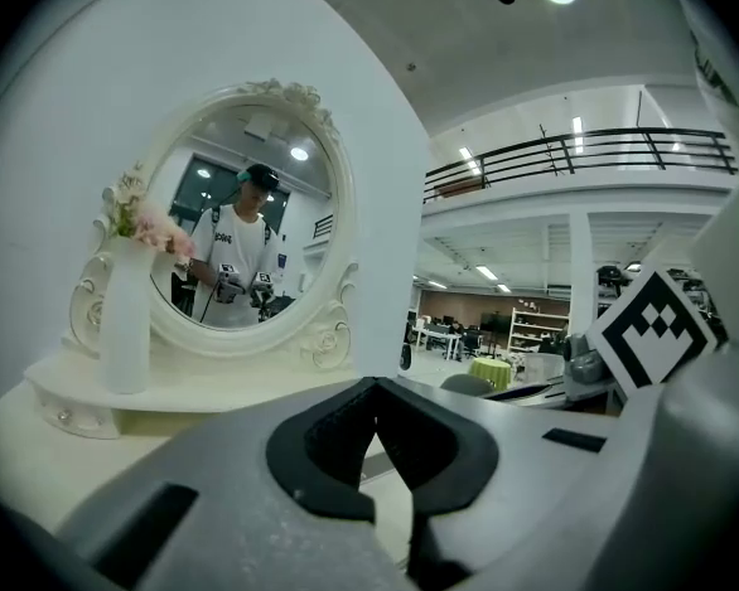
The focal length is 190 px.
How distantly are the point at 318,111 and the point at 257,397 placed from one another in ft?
2.306

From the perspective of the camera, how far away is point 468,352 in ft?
17.967

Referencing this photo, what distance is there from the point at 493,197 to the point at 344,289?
2.620 m

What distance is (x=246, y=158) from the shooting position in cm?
35.8

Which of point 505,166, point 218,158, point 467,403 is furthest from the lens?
point 505,166

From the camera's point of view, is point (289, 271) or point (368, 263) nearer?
point (289, 271)

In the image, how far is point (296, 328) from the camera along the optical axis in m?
0.433

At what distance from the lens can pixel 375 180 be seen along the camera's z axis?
581mm

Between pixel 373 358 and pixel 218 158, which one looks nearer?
pixel 218 158

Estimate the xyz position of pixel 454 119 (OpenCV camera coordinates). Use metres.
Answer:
(1.685, -3.491, 2.697)

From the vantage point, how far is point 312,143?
0.433 metres

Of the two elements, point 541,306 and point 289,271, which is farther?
point 541,306

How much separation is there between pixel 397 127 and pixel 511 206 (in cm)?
217.1

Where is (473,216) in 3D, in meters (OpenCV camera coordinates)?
(1.464, -1.110, 2.338)

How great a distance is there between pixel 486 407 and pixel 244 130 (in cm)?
63.7

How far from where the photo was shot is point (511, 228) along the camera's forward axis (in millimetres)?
2186

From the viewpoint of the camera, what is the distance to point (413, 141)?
0.740m

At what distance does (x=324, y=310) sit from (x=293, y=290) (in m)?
0.094

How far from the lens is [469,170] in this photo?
2.598m

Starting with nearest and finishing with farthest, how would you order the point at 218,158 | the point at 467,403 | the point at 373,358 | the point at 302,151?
the point at 467,403 → the point at 218,158 → the point at 302,151 → the point at 373,358

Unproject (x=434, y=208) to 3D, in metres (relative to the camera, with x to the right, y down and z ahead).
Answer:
(1.041, -1.392, 2.771)

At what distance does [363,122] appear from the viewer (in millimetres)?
513

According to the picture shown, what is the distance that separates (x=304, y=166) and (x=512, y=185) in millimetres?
2693
